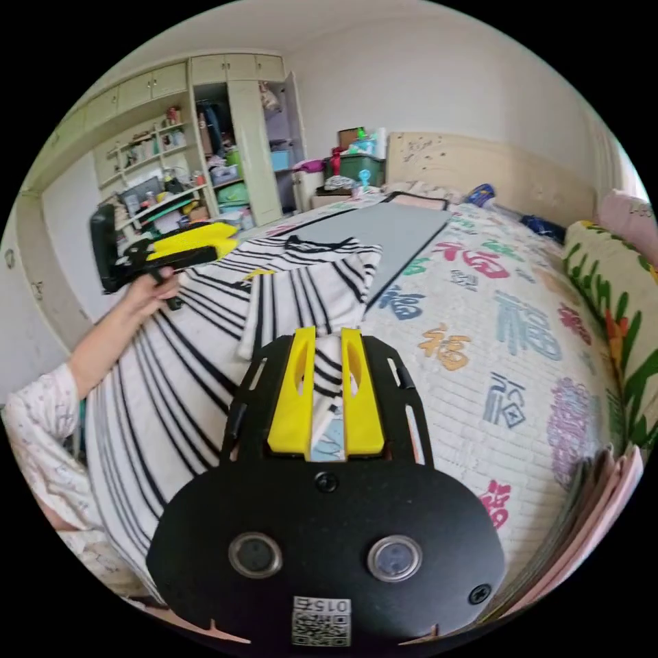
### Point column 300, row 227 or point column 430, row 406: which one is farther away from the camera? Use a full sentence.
Of point column 300, row 227 and point column 430, row 406, the camera is farther from point column 300, row 227.

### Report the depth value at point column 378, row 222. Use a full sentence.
In camera coordinates, point column 378, row 222 has a depth of 89.1 cm.

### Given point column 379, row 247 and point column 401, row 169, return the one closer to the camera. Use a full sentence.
Of point column 379, row 247 and point column 401, row 169, the camera is closer to point column 379, row 247.

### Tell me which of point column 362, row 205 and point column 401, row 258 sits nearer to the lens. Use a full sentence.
Of point column 362, row 205 and point column 401, row 258, nearest the camera position is point column 401, row 258.

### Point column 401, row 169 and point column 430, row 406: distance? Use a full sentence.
The actual distance between point column 401, row 169 and point column 430, row 406 is close to 297.4 cm.

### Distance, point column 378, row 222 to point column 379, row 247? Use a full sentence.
The estimated distance from point column 379, row 247 to point column 378, row 222 is 51.8 cm.

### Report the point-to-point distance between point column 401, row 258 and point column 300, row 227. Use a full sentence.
The distance separating point column 401, row 258 and point column 300, row 227 is roughly 68.0 cm.

